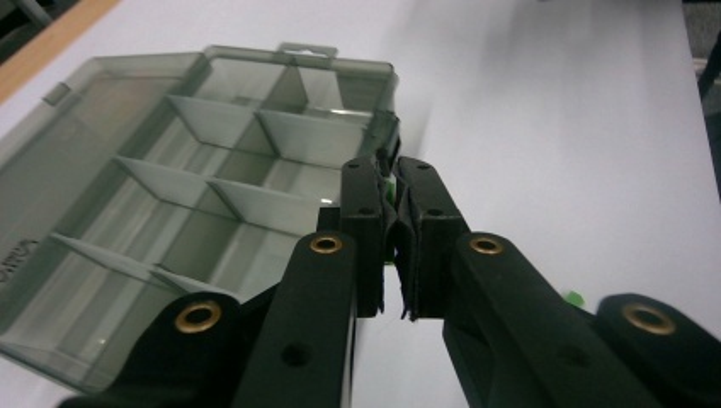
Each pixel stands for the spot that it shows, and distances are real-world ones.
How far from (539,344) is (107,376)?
0.159 meters

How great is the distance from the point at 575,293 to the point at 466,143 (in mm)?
103

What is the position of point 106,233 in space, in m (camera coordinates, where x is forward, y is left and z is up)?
(0.216, 0.150, -0.018)

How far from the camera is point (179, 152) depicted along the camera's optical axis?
244 millimetres

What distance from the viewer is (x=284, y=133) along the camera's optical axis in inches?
8.34

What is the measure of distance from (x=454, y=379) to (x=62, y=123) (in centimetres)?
32.6

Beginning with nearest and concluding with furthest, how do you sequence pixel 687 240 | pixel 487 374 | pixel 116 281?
pixel 487 374 < pixel 687 240 < pixel 116 281

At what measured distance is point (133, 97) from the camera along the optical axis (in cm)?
28.1

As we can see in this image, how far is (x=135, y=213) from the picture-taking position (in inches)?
8.83

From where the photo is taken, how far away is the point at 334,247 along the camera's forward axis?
0.071 meters

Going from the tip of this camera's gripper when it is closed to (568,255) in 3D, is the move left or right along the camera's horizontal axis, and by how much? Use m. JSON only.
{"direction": "right", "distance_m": 0.093}

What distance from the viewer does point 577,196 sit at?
19.7 cm

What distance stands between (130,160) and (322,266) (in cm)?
17.7

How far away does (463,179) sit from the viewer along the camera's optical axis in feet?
0.697

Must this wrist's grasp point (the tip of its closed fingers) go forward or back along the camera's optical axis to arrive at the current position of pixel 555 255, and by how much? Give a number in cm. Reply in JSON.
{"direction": "forward", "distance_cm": 7.0}

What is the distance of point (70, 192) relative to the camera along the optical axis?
240 millimetres

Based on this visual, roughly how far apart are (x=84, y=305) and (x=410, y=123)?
215mm

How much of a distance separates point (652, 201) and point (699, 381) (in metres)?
0.186

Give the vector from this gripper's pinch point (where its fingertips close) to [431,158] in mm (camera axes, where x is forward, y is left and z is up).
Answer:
(111, -33, 29)

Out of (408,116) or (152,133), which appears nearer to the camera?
(152,133)

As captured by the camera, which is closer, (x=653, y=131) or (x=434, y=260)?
(x=434, y=260)

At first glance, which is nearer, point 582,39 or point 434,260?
point 434,260

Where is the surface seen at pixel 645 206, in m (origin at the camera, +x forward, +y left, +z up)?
(0.190, -0.148, -0.001)

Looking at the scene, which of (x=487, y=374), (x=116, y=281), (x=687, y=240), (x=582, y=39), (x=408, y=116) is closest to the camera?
(x=487, y=374)

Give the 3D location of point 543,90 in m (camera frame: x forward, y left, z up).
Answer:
(0.242, -0.121, 0.075)

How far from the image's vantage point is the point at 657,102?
8.89 inches

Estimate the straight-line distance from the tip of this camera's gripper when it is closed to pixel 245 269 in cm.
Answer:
11.6
